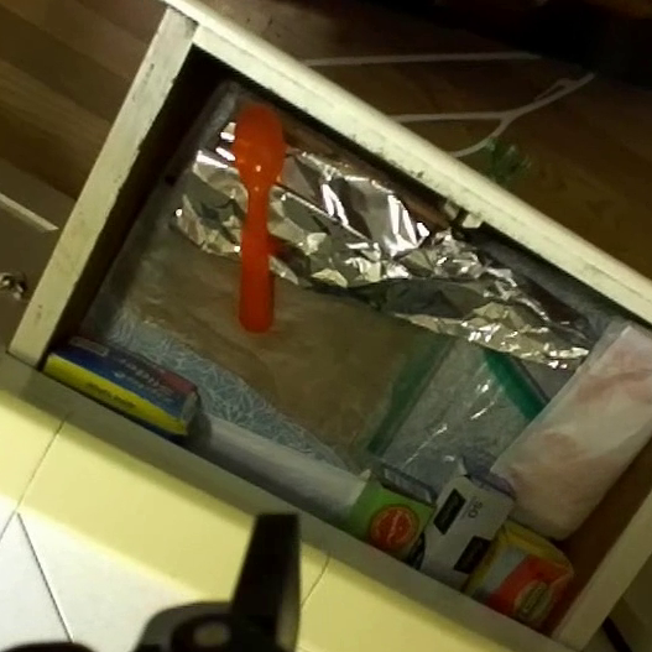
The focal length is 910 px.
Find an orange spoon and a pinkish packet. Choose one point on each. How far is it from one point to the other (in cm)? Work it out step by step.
Orange spoon: at (256, 230), depth: about 59.6 cm
Pinkish packet: at (601, 421), depth: about 64.2 cm
Offset across the image: about 26.9 cm
Depth offset = 64.2 - 59.6 = 4.6 cm
Total distance = sqrt(offset across the image^2 + depth offset^2) = sqrt(26.9^2 + 4.6^2) = 27.3 cm
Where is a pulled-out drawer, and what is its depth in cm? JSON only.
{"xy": [100, 186], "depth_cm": 53.5}
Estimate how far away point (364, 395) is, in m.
0.657
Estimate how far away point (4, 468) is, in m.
0.451
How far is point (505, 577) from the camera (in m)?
0.645
